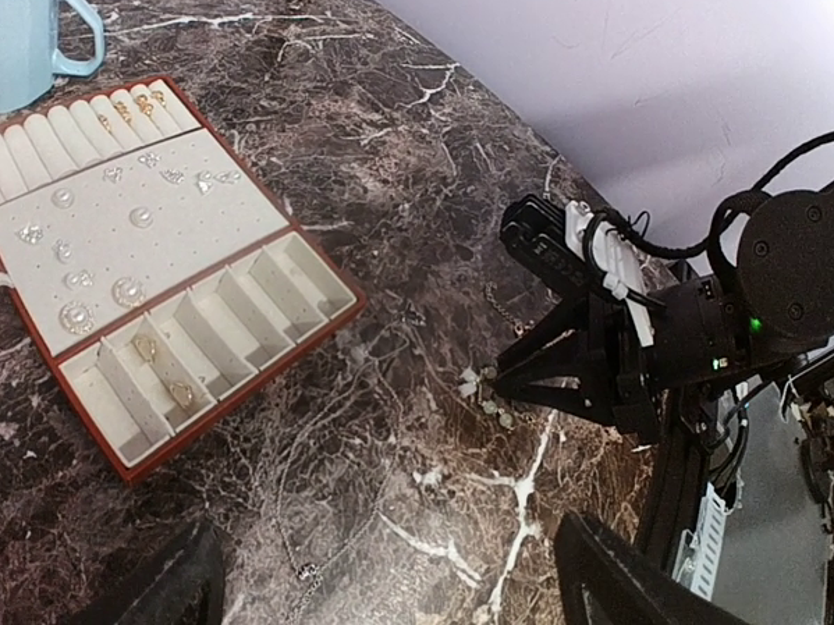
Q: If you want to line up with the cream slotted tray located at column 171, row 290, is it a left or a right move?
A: Left
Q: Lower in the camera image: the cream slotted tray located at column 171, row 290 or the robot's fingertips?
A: The robot's fingertips
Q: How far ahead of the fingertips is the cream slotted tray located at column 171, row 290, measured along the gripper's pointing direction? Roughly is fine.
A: Approx. 0.13 metres
